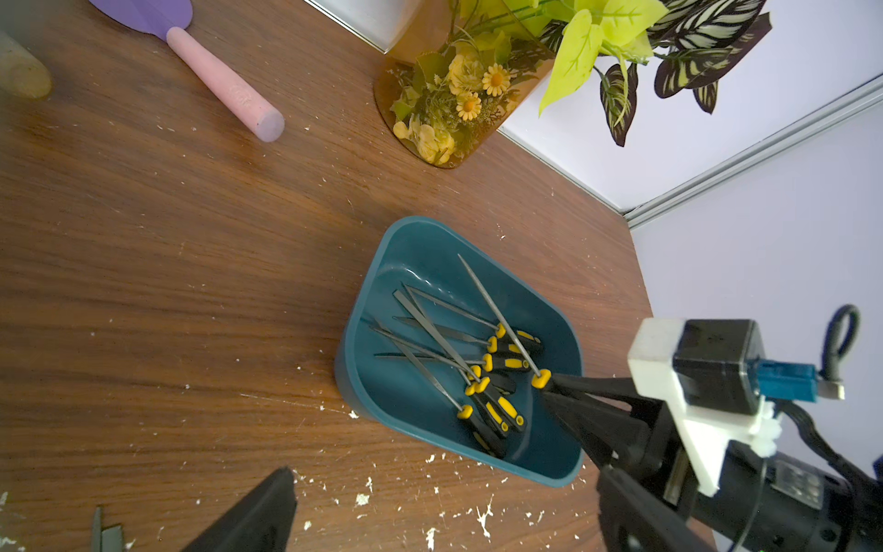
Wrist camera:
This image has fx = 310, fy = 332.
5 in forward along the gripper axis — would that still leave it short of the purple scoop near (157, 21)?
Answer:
Yep.
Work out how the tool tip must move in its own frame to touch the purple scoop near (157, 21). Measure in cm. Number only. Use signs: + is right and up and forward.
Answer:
-22.5, 16.1, 25.1
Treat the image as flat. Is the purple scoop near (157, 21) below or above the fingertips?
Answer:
Above.
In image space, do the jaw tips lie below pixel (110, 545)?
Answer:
Nope.
